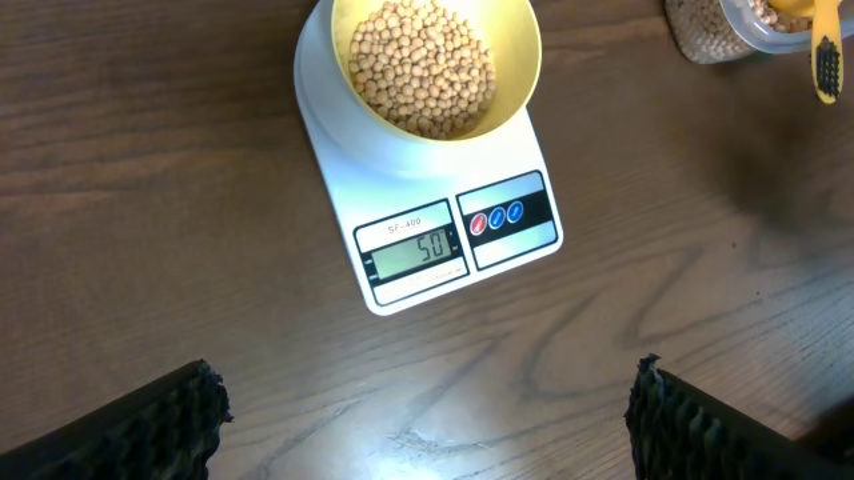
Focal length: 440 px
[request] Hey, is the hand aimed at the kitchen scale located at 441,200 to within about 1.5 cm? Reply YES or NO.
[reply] NO
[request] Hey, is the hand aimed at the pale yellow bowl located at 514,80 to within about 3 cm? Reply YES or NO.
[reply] NO
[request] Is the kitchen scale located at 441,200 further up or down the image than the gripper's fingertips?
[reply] up
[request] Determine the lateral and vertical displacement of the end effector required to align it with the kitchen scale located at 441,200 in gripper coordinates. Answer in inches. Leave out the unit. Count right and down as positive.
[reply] [0.3, 1.3]
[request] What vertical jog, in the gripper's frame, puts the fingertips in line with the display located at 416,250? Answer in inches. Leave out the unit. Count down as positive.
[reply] 2.4
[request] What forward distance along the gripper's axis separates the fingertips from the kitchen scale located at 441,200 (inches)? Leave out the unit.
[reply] 8.0
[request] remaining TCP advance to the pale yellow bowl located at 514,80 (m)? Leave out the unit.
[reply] 0.211
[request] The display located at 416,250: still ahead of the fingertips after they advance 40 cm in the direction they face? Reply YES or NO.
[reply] NO
